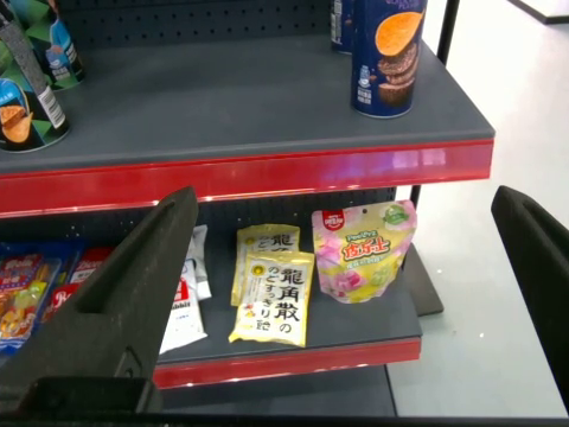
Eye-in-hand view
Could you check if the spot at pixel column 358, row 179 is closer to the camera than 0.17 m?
No
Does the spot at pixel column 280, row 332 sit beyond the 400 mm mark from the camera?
Yes
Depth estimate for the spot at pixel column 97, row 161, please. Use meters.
I'd estimate 0.369 m.
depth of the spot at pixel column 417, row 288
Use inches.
Approximately 51.1 in.
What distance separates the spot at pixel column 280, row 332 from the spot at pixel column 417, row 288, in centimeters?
roughly 78.1 cm
